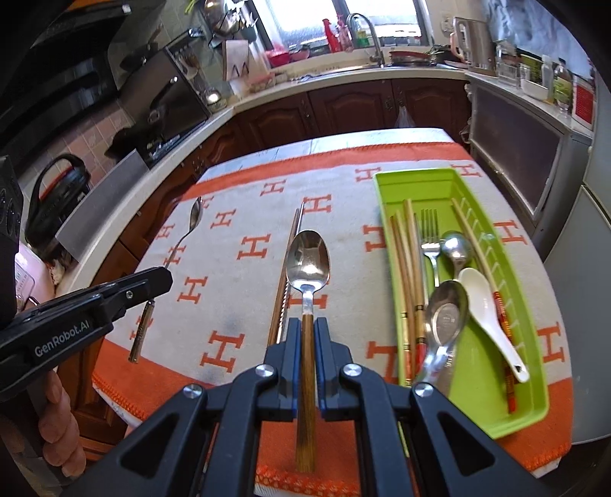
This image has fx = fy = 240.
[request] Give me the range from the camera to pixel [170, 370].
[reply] Approximately 22.9 centimetres.
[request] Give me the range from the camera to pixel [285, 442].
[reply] Approximately 15.5 centimetres.
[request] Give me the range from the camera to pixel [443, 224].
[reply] Approximately 25.1 centimetres.
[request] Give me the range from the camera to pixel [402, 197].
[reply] Approximately 28.9 centimetres.
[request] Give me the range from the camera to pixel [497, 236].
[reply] Approximately 16.6 centimetres.
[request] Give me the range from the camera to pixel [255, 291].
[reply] Approximately 27.1 centimetres.
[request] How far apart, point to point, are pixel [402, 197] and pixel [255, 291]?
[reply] Approximately 22.7 centimetres.
